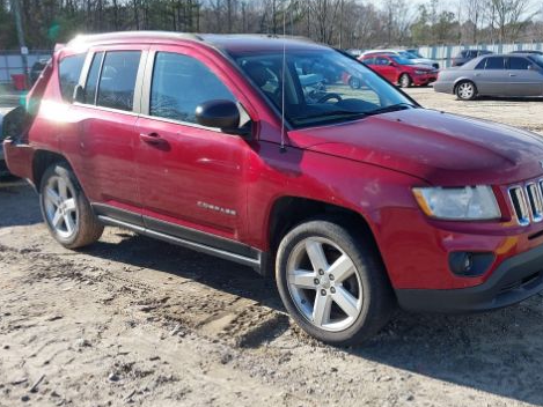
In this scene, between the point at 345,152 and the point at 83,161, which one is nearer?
the point at 345,152

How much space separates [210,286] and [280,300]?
2.04 ft

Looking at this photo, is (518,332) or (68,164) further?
(68,164)

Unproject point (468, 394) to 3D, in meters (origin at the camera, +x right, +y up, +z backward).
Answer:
(1.05, -1.02, -3.10)

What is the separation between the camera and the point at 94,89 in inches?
197

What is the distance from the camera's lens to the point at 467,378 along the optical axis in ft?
10.6

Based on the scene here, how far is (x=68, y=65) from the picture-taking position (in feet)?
17.8

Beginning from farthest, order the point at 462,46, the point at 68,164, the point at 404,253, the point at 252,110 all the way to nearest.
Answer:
the point at 462,46, the point at 68,164, the point at 252,110, the point at 404,253

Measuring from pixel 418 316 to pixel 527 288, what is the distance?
86 centimetres

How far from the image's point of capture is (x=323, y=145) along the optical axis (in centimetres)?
347

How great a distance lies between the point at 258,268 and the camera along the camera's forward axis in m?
3.94

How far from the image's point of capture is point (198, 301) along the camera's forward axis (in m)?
4.37

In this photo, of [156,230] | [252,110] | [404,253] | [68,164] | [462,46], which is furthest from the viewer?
[462,46]

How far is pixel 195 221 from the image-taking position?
4221 mm

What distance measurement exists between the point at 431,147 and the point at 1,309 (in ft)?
10.5

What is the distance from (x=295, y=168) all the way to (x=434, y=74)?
77.5 ft

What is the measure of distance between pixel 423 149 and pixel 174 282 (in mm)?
2362

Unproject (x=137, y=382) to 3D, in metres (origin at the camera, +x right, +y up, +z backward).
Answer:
(-0.74, -1.00, -3.35)

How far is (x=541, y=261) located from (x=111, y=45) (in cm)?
368

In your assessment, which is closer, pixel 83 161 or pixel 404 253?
pixel 404 253

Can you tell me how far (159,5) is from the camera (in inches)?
2405

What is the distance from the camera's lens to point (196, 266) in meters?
5.10

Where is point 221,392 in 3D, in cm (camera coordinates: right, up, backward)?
(-27, -102, -321)
